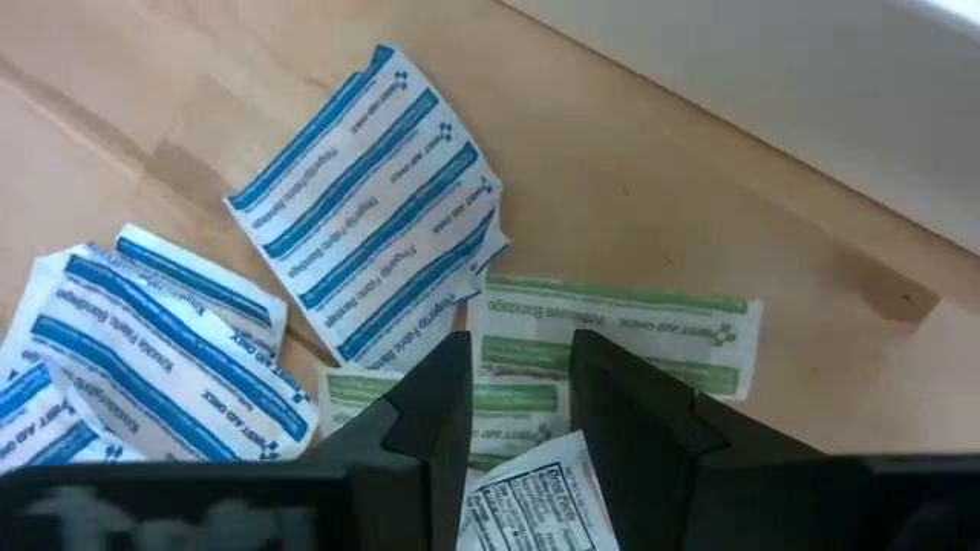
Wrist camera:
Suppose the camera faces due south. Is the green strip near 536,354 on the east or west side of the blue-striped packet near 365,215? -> West.
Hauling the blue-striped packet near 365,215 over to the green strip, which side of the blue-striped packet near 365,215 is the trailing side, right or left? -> Left.
